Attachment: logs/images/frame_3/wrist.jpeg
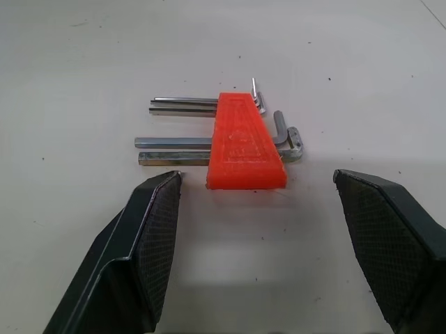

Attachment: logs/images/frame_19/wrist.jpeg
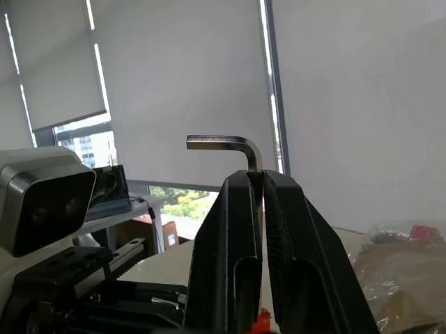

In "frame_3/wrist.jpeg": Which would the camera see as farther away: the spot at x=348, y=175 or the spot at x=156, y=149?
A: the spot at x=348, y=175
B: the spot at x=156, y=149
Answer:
B
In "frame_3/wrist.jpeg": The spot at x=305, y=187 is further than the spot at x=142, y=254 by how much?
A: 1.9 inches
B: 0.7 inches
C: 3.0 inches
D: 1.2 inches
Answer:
A
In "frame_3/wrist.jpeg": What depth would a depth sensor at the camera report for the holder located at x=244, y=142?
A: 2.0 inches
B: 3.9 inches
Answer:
B
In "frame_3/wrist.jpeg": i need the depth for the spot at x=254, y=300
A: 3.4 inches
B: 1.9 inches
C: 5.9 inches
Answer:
A
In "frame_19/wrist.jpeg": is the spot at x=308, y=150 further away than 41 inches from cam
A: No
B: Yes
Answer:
A
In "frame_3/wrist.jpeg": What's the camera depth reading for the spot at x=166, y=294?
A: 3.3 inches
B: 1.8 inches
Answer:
A
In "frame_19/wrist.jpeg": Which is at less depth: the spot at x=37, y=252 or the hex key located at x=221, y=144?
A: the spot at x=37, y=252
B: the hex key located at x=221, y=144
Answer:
B
